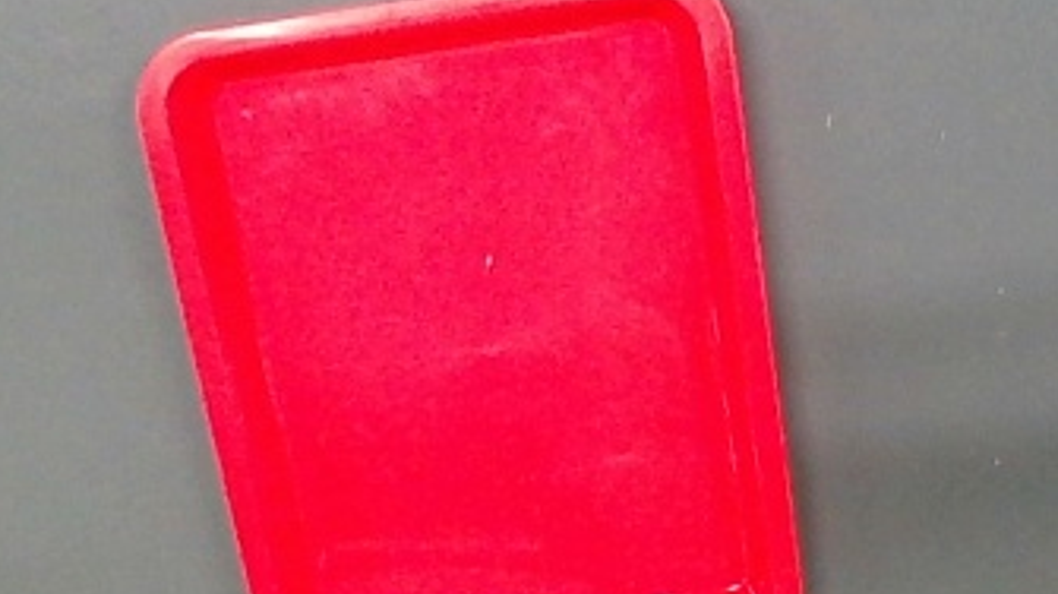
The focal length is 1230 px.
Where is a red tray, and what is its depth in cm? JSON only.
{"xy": [462, 238], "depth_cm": 57.8}
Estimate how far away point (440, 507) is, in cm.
60.8
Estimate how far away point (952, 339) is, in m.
0.590
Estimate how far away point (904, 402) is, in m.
0.597
